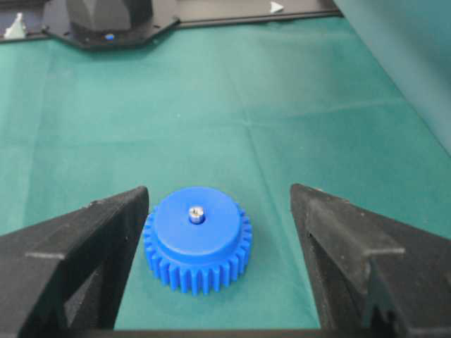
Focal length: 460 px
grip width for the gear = 3.5 in
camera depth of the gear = 14.2 in
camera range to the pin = 14.8 in
